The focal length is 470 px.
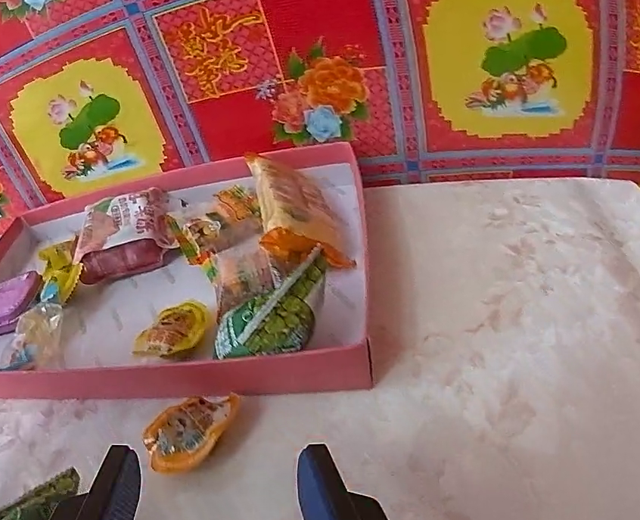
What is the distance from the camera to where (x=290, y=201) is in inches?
9.91

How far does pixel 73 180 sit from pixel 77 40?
117 mm

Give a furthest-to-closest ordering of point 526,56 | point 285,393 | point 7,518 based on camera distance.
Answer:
point 526,56
point 285,393
point 7,518

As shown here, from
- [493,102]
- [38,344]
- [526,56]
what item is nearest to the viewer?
[38,344]

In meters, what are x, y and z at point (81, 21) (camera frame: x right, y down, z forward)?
(-0.139, -0.159, 0.240)

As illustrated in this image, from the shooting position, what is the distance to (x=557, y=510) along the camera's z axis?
139mm

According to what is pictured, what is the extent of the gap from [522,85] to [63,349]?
0.329m

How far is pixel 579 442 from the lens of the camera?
0.157 metres

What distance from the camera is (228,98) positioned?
284mm

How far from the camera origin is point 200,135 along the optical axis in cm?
30.2

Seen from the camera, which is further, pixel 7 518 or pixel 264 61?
pixel 264 61

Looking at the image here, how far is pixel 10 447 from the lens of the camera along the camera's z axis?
19.3 centimetres

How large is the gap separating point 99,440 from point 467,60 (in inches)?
11.68

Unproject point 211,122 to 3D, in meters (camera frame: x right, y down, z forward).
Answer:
(-0.068, -0.093, 0.295)

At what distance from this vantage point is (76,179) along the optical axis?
320 mm

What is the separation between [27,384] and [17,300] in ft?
0.267

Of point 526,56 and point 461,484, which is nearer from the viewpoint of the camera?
point 461,484

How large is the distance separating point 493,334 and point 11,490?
0.817 ft

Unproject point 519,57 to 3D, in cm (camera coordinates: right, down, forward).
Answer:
(12.9, -12.8, 25.3)

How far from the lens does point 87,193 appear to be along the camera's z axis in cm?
32.8

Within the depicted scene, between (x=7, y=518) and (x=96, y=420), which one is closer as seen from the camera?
(x=7, y=518)

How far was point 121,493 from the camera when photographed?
8.4cm
